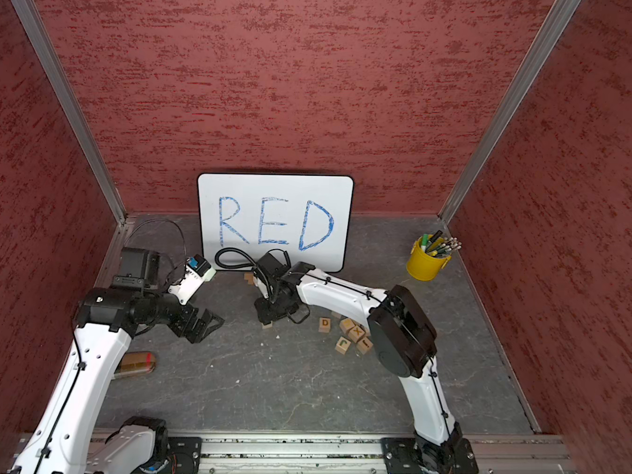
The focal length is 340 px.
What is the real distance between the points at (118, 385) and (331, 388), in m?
0.54
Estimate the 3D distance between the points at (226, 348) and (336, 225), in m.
0.45
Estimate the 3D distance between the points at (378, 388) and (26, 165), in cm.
100.3
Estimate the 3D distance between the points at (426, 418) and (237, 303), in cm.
56.7
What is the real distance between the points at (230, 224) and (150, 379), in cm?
45.4
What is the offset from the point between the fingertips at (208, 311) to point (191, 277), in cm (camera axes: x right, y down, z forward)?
-1.6, -8.0, -8.7
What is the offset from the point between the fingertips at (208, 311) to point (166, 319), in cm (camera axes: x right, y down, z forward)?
-5.5, -0.9, -11.9
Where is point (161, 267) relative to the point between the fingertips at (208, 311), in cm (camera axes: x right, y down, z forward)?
-6.3, -10.2, -11.8
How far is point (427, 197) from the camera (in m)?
1.21
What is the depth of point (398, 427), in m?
0.80
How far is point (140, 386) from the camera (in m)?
0.85
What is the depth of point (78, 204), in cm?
100.5
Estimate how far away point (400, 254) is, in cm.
112.8
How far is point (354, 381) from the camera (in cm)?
86.7
